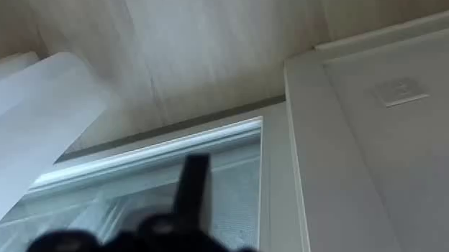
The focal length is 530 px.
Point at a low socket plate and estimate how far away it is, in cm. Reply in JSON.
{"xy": [399, 92], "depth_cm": 84.5}
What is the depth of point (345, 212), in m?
0.55
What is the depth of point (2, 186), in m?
0.81
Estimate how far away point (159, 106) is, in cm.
134.1
